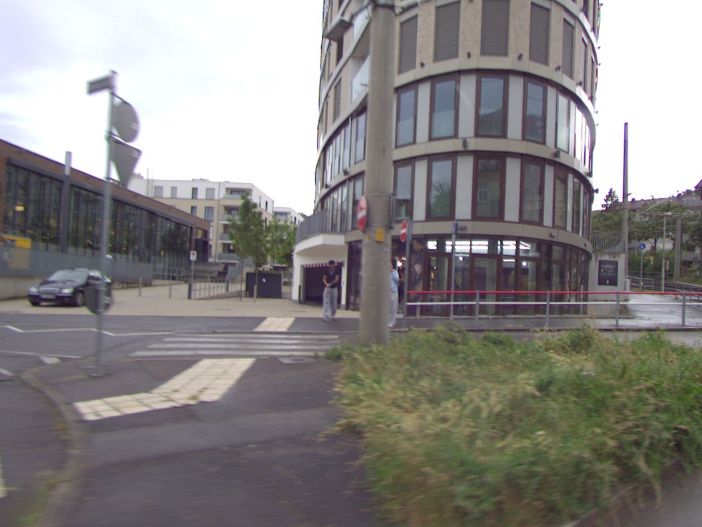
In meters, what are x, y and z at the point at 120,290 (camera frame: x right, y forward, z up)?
(-14.58, 33.63, -1.64)

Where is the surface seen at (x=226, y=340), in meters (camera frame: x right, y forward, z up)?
(-2.83, 11.99, -1.70)

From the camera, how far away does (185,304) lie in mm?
25940

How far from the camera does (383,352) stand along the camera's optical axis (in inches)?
296

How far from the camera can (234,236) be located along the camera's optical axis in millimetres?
31791

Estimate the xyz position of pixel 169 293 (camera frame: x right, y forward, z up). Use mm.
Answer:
(-11509, 33649, -1859)

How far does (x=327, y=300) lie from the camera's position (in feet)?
54.1

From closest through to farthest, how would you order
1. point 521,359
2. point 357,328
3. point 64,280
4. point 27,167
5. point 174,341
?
point 521,359 → point 357,328 → point 174,341 → point 64,280 → point 27,167

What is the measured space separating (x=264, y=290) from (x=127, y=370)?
1279 inches

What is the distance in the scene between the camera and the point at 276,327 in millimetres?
14912

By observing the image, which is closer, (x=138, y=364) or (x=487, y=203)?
(x=138, y=364)

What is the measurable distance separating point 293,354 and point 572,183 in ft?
49.1

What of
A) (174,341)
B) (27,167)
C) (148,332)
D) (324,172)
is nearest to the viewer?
(174,341)

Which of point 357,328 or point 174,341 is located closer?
point 357,328

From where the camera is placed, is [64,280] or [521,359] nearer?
[521,359]

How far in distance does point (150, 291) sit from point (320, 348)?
2604 centimetres

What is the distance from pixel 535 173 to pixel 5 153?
30.7 metres

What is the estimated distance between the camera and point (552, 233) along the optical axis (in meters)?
18.9

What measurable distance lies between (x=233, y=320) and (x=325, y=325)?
120 inches

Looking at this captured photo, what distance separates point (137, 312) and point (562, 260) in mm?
16041

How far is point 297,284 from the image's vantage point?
3065 cm

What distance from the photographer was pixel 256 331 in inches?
545

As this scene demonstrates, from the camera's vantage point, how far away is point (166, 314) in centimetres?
1861
